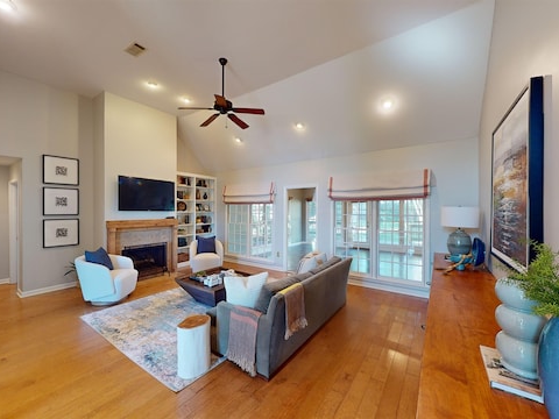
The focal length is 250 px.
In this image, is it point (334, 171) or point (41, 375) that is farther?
point (334, 171)

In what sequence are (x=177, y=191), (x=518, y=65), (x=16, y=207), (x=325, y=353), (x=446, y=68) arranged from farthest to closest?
(x=177, y=191)
(x=16, y=207)
(x=446, y=68)
(x=325, y=353)
(x=518, y=65)

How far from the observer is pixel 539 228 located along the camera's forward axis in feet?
5.26

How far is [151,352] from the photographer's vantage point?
259 cm

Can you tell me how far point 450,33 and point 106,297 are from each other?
221 inches

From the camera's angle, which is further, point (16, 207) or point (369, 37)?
point (16, 207)

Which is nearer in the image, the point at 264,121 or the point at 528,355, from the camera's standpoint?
the point at 528,355

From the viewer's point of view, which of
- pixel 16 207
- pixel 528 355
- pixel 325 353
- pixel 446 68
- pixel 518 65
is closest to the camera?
pixel 528 355

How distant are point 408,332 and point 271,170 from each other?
171 inches

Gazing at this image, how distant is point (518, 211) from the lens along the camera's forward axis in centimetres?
188

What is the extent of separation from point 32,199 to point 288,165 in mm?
4858

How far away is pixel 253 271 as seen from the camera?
5.97 m

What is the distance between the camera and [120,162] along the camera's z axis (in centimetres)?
483

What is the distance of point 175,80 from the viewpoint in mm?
4160

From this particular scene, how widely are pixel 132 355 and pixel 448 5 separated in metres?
4.83

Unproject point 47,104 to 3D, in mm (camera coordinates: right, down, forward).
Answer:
(-4102, -1857, 4302)

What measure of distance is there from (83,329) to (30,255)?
2.24 meters

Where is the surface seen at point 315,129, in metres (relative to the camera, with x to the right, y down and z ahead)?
(0.66, -1.52, 4.87)

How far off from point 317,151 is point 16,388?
524 cm

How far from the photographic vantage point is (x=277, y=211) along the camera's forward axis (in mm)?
6214

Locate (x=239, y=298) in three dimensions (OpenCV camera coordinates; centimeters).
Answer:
(-40, 86, 245)

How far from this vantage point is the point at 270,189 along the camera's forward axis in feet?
20.4

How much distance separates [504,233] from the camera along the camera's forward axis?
7.51ft
